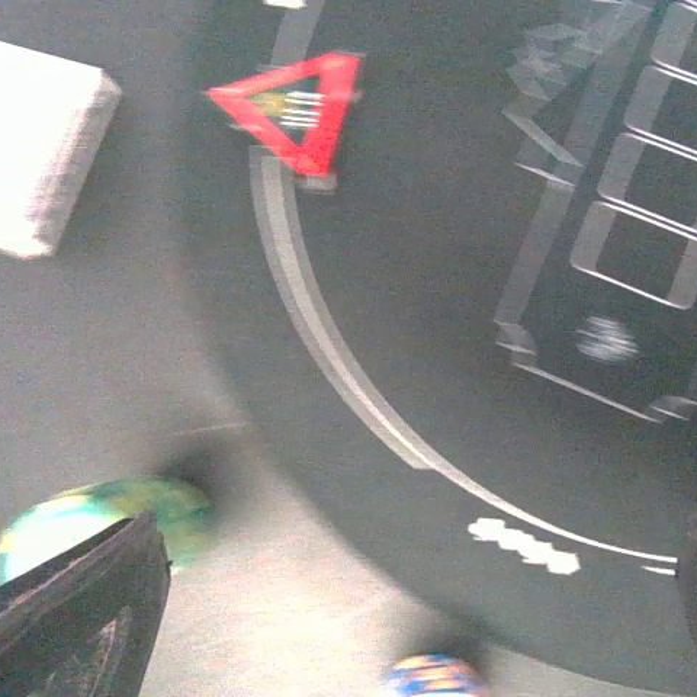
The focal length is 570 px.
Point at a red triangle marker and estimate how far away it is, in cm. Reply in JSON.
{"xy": [336, 71], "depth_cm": 26.3}
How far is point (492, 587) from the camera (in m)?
0.23
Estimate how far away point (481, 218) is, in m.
0.25
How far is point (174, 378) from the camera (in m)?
0.25
